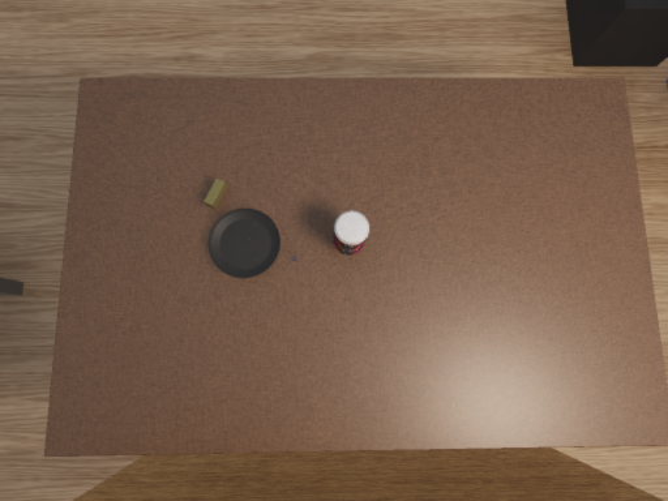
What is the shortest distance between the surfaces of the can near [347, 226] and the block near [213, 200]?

roughly 10.0 in

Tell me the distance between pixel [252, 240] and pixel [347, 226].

roughly 9.0 in

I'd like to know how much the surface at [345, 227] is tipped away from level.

roughly 1°

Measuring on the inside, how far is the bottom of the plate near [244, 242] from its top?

roughly 0.5 in

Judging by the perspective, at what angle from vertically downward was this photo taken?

roughly 11°

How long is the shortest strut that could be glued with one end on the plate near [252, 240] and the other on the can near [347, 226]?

roughly 4.4 in

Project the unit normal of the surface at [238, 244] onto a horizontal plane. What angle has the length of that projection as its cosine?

roughly 90°

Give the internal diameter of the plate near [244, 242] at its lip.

roughly 5.8 in

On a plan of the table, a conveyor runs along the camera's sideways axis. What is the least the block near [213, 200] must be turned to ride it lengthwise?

roughly 65°

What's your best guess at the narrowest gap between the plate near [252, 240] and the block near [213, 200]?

roughly 1.0 in

